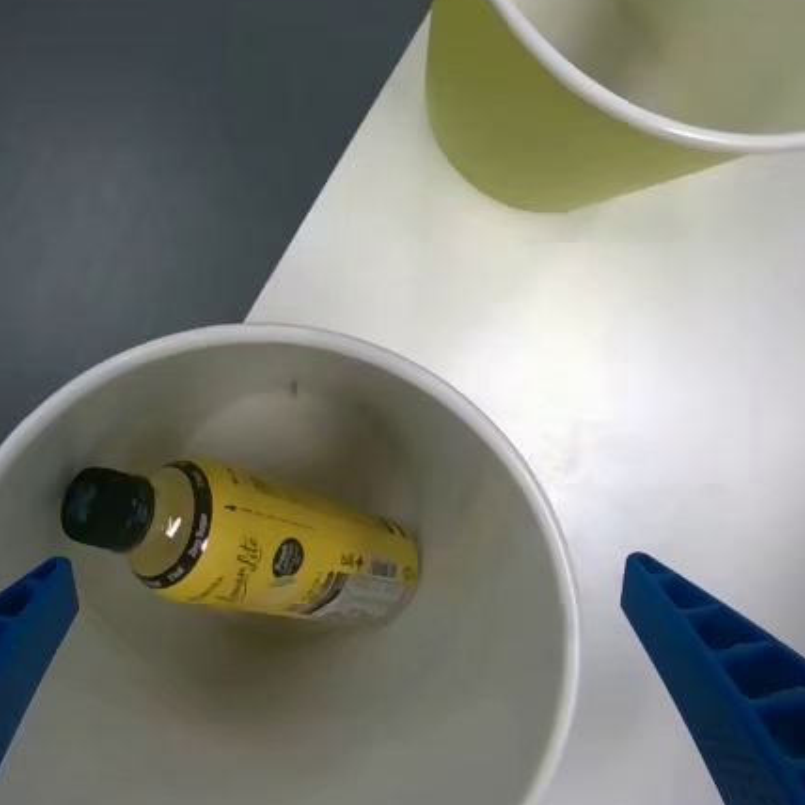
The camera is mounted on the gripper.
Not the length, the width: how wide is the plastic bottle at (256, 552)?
About 6.1 cm.
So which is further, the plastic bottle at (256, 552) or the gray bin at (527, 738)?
The plastic bottle.
